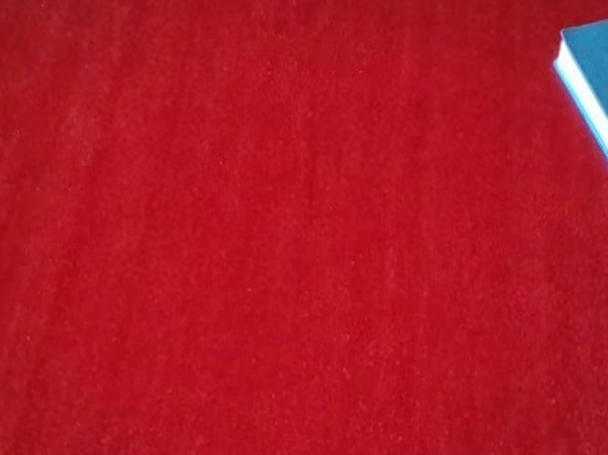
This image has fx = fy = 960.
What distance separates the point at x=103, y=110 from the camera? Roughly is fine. I'd say 18 inches.
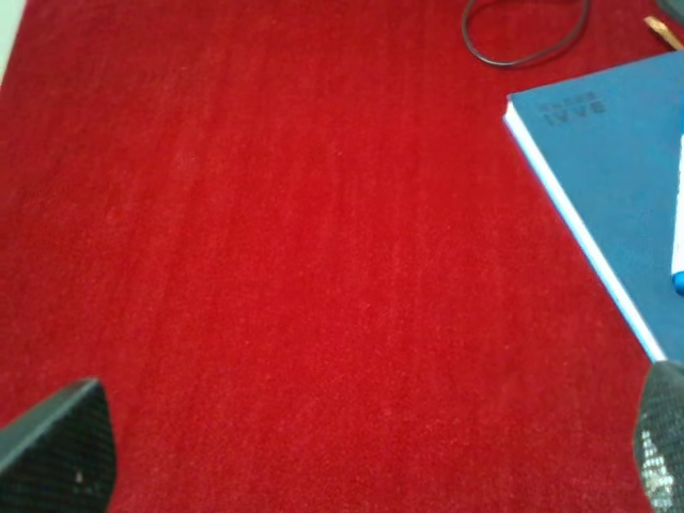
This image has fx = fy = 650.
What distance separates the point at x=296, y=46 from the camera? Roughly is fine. I'd say 19 inches.
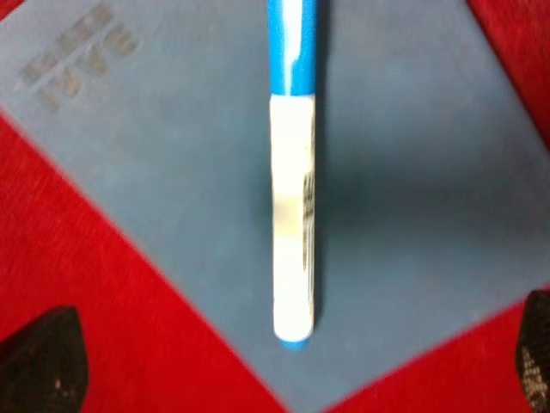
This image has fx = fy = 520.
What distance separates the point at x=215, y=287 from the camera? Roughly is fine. I'd say 9 inches.
